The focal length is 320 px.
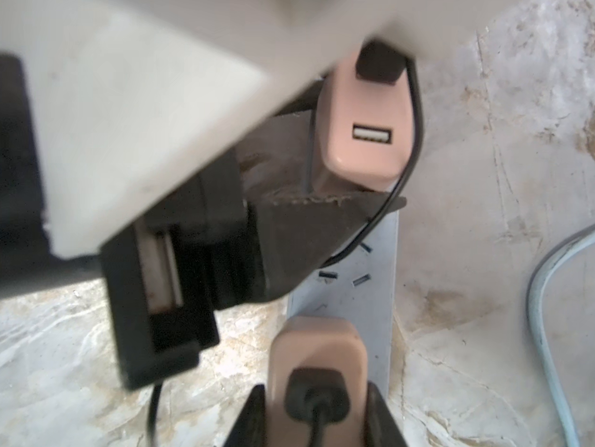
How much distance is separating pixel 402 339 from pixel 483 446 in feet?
0.298

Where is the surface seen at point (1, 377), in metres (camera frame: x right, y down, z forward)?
(-0.150, 0.073, 0.171)

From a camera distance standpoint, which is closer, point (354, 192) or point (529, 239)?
point (354, 192)

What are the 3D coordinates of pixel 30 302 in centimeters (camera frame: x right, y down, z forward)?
(-13.5, 3.7, 17.0)

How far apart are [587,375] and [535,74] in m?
0.192

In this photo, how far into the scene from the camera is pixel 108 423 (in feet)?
0.585

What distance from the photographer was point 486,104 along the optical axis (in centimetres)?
19.0

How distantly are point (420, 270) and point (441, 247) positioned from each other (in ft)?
0.061

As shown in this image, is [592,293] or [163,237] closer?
[163,237]

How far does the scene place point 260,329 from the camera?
0.183m

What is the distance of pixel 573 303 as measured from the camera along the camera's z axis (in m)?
0.205

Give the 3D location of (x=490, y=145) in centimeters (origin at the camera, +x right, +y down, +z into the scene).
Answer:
(12.1, -4.6, 19.2)

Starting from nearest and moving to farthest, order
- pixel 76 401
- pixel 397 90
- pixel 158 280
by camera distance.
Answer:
pixel 158 280
pixel 397 90
pixel 76 401

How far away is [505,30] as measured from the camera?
18.8 centimetres

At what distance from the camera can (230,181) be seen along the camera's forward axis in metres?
0.069

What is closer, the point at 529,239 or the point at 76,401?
the point at 76,401

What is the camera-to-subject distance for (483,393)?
0.665 ft

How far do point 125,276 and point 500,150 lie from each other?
214mm

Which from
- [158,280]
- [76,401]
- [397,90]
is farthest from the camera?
[76,401]

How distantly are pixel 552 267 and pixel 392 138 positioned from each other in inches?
6.80

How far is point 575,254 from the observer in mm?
203

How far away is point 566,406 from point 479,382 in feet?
0.214

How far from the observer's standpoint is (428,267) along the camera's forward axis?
193 millimetres
